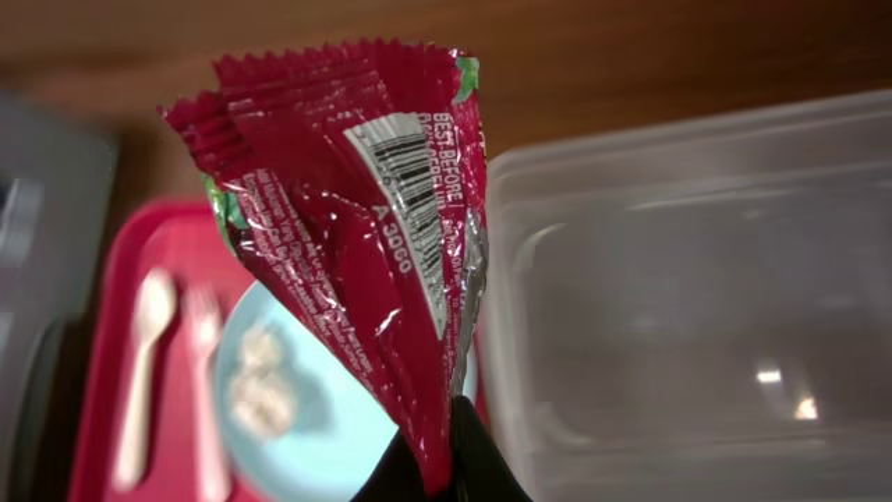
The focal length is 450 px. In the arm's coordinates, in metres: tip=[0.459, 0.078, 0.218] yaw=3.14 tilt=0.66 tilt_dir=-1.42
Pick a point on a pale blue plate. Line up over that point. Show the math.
Pale blue plate: pixel (311, 466)
Spot straight below the gripper: (481, 372)
Offset right in the picture ≈ -0.120 m
Offset up in the picture ≈ -0.065 m
Picture right, in the arm's axes = (cos(yaw), sin(yaw)) = (cos(3.14), sin(3.14)) = (-1.000, 0.002)
Picture up, in the arm's axes = (-sin(yaw), cos(yaw)) = (-0.002, -1.000)
Move = offset right × picture right + offset up × picture up = -0.120 × (-1.000, 0.002) + (-0.065) × (-0.002, -1.000) = (0.120, 0.065) m
New position = tip + move = (0.459, 0.078) + (0.120, 0.065) = (0.579, 0.143) m
Length of the move = √(0.120² + 0.065²) = 0.136 m
Already lined up (within 0.02 m)? 0.136 ≥ 0.02, so no
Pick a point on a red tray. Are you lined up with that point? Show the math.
Red tray: pixel (169, 237)
Spot straight below the gripper: (481, 372)
Offset right in the picture ≈ -0.257 m
Offset up in the picture ≈ 0.104 m
Picture right, in the arm's axes = (cos(yaw), sin(yaw)) = (cos(3.14), sin(3.14)) = (-1.000, 0.002)
Picture up, in the arm's axes = (-sin(yaw), cos(yaw)) = (-0.002, -1.000)
Move = offset right × picture right + offset up × picture up = -0.257 × (-1.000, 0.002) + 0.104 × (-0.002, -1.000) = (0.257, -0.105) m
New position = tip + move = (0.459, 0.078) + (0.257, -0.105) = (0.716, -0.027) m
Length of the move = √(0.257² + (-0.105)²) = 0.278 m
Lined up (within 0.02 m)? 0.278 ≥ 0.02, so no
